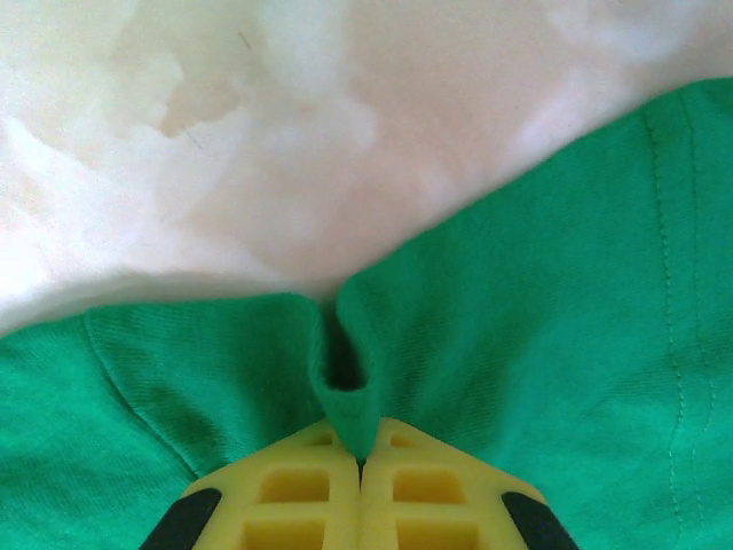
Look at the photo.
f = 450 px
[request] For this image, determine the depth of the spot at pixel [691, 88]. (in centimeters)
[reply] The spot at pixel [691, 88] has a depth from the camera of 8.5 cm.
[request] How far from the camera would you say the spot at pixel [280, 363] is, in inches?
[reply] From the viewpoint of this photo, the spot at pixel [280, 363] is 3.5 in away.
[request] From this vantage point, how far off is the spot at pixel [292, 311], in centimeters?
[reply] The spot at pixel [292, 311] is at a depth of 8.5 cm.
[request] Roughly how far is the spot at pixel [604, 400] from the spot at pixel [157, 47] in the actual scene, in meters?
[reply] The estimated distance from the spot at pixel [157, 47] to the spot at pixel [604, 400] is 0.114 m.
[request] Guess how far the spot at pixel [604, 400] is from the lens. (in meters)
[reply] The z-distance from the camera to the spot at pixel [604, 400] is 0.104 m.
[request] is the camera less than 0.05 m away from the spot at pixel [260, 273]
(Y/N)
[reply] N
